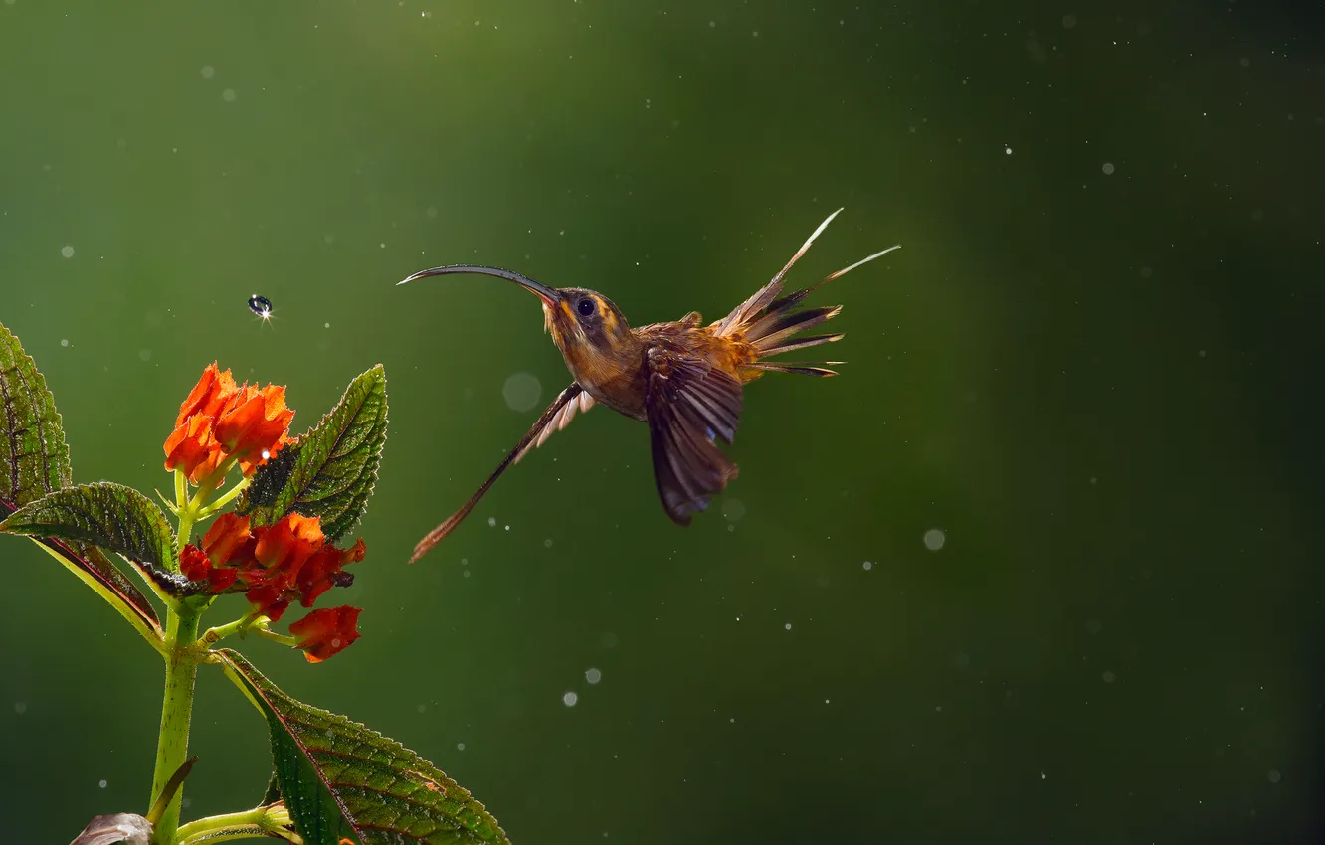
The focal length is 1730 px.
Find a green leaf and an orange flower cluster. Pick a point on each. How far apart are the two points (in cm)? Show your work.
Green leaf: at (327, 463), depth: about 41.6 cm
Orange flower cluster: at (280, 574), depth: about 38.3 cm
Offset in the image plane: about 2.4 cm
Depth offset = 41.6 - 38.3 = 3.3 cm
Total distance = sqrt(offset in the image plane^2 + depth offset^2) = sqrt(2.4^2 + 3.3^2) = 4.1 cm
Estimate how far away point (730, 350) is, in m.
0.617
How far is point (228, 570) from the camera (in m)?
0.382
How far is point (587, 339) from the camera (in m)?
0.540
